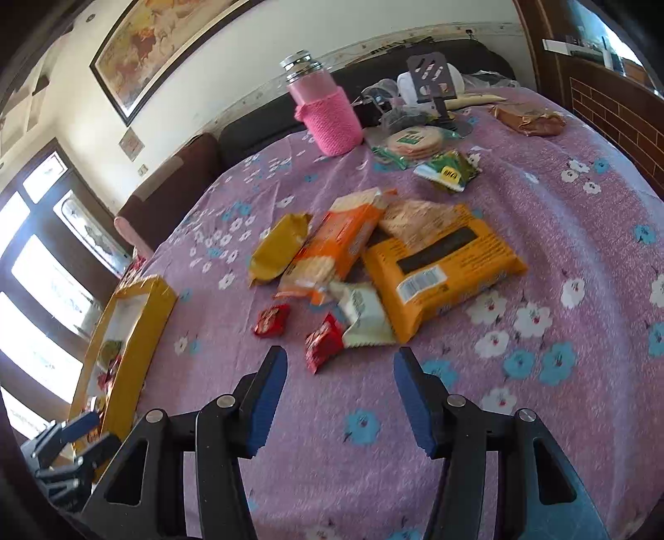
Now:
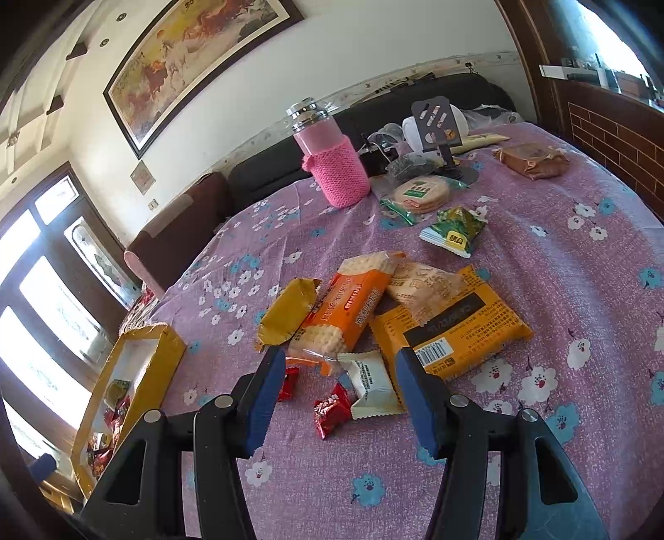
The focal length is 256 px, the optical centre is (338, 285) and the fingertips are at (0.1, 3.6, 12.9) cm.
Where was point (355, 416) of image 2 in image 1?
[347, 344]
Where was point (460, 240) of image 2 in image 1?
[454, 175]
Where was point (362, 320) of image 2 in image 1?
[354, 250]
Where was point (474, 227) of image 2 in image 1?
[468, 171]
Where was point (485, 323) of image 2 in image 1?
[479, 253]
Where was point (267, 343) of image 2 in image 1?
[257, 278]
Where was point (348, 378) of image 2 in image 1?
[340, 307]
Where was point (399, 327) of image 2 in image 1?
[392, 256]
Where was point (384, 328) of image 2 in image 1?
[377, 258]
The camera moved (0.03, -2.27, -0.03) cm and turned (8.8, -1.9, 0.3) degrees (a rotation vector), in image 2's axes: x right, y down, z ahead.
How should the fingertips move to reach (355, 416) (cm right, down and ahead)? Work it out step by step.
In image 1: (347, 344)
Lens distortion: too large to triangulate
Estimated depth ≈ 13.8 cm
Right of the camera ≈ 1.0 cm
Down from the camera ≈ 7.7 cm
From the fingertips = (right, down, depth) - fingertips = (1.0, 7.7, 13.8) - (0.1, 3.6, 12.9) = (0.9, 4.1, 0.9) cm
If I closed now, would that point be between the fingertips? no
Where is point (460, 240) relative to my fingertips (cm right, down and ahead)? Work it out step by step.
In image 1: (454, 175)
Lens distortion: too large to triangulate
Estimated depth ≈ 19.5 cm
Right of the camera ≈ 10.2 cm
Down from the camera ≈ -3.8 cm
From the fingertips = (right, down, depth) - fingertips = (10.2, -3.8, 19.5) - (0.1, 3.6, 12.9) = (10.1, -7.4, 6.6) cm
If I closed now, would that point be between the fingertips? no
